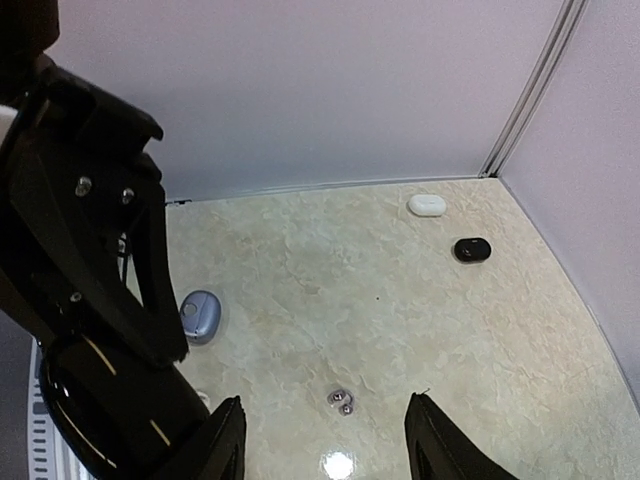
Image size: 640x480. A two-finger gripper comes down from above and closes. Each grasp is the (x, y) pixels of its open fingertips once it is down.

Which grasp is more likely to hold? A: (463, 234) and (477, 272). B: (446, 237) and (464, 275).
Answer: A

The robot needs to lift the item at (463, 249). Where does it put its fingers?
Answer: [[465, 234], [475, 272]]

